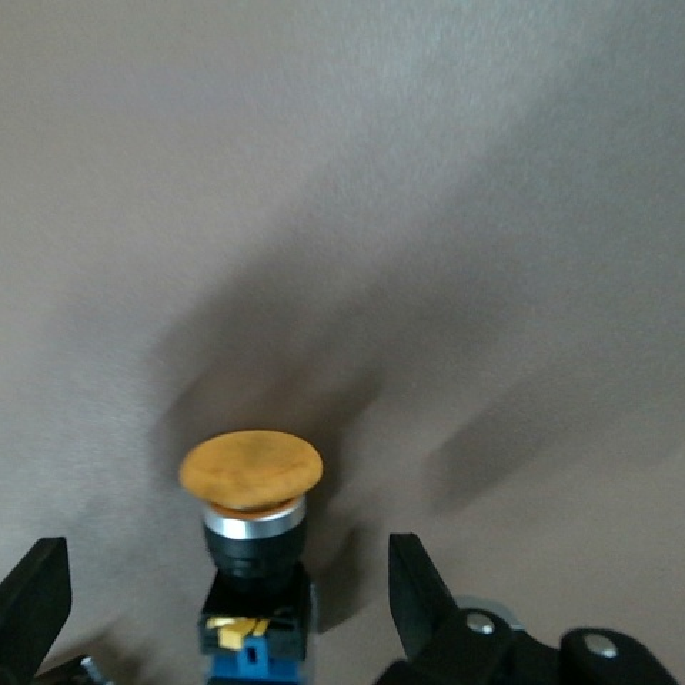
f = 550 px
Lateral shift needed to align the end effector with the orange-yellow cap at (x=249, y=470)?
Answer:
Right: 0.6 centimetres
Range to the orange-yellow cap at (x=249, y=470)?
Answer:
15.2 centimetres
